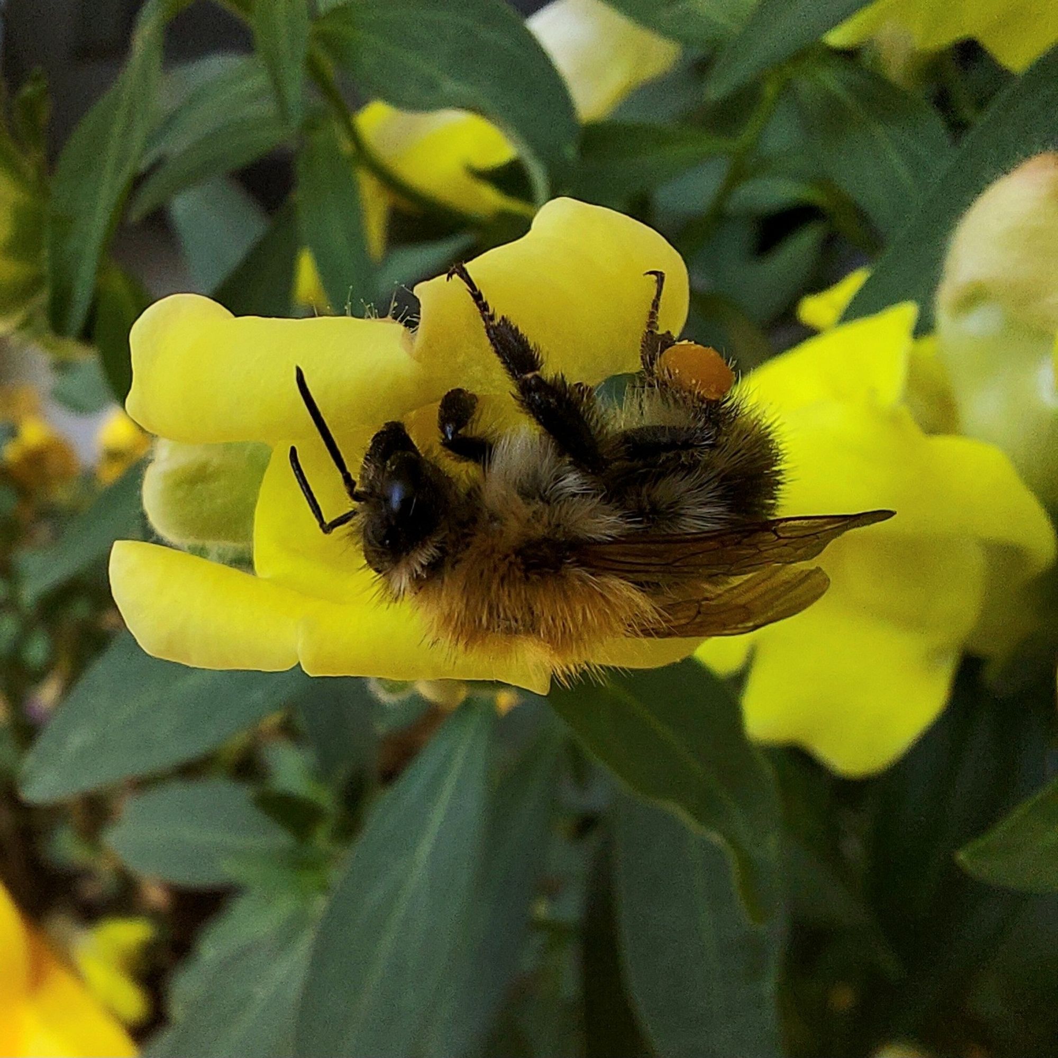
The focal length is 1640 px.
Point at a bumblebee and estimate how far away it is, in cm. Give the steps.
Position in the image: (586, 505)
Edge pixels: (302, 493), (891, 514)
Apparent size = sqrt((891 - 302)**2 + (514 - 493)**2) = 589 px
True size ~ 2.0 cm
Distance = focal length * true size / apparent size = 1640 * 2.0 / 589 = 5.6 cm
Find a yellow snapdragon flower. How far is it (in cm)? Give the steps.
Position in the image: (355, 398)
Edge pixels: (131, 630), (639, 224)
Apparent size = sqrt((639 - 131)**2 + (630 - 224)**2) = 650 px
True size ~ 2.1 cm
Distance = focal length * true size / apparent size = 1640 * 2.1 / 650 = 5.3 cm
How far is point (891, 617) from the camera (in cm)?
7.0
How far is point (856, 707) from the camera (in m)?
0.074
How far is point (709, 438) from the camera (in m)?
0.058
